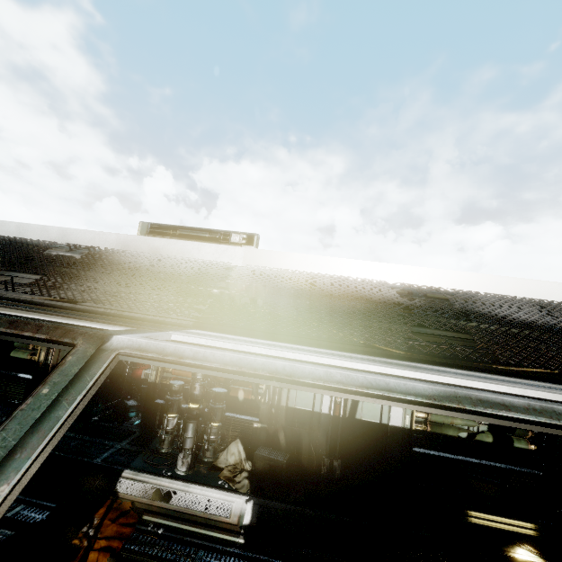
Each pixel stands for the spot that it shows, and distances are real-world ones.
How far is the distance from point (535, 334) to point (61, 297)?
378 cm

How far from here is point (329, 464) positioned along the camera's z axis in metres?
7.34

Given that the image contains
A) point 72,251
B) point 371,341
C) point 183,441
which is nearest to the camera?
point 371,341

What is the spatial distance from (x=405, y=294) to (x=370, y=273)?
46 centimetres

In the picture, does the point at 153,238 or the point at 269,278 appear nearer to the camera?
the point at 269,278

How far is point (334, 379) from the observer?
3.53 feet

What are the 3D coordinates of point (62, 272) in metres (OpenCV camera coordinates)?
(-2.12, -0.09, 2.77)

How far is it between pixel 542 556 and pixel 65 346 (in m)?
8.89

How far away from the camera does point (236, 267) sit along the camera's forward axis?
3.02m

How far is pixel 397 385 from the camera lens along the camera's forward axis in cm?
106

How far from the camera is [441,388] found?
41.9 inches

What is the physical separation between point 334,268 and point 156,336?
2109 millimetres

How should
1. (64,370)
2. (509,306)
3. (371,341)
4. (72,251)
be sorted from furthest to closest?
(72,251), (509,306), (371,341), (64,370)

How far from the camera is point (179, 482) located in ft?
20.5

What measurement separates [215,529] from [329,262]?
5951 millimetres

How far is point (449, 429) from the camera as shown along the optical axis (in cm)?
749

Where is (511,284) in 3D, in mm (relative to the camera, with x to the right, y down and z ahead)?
(2305, 37, 2905)

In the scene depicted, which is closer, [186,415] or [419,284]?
[419,284]

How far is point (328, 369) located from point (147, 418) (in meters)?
9.02

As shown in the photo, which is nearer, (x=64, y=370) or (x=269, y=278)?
(x=64, y=370)

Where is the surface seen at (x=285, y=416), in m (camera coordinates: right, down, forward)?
(0.12, 3.76, 7.98)

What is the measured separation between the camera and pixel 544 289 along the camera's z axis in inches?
113

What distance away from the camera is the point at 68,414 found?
94cm
